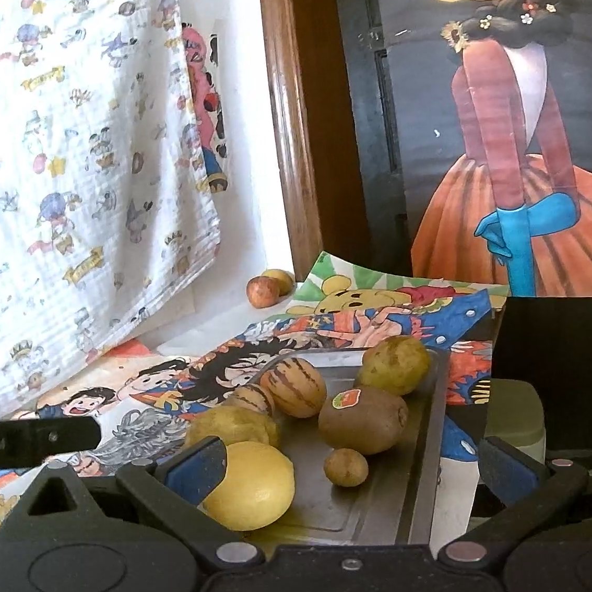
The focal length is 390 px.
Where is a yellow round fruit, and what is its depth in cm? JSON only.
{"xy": [256, 493], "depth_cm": 20.3}
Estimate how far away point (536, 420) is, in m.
0.709
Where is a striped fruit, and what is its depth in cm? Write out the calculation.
Location: (296, 387)
Edge pixels: (276, 404), (318, 372)
Size in the image = √((318 - 276)² + (404 - 372)²) = 53 px
Actual size ≈ 4.5 cm
Depth = focal length × actual size / size in the image = 390 × 4.5 / 53 = 33.1 cm
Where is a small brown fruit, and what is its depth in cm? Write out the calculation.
Location: (346, 468)
Edge pixels: (323, 468), (368, 468)
Size in the image = 368 - 323 = 45 px
Actual size ≈ 2.9 cm
Depth = focal length × actual size / size in the image = 390 × 2.9 / 45 = 25.1 cm
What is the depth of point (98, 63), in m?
0.364
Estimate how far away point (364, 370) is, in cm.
34.2
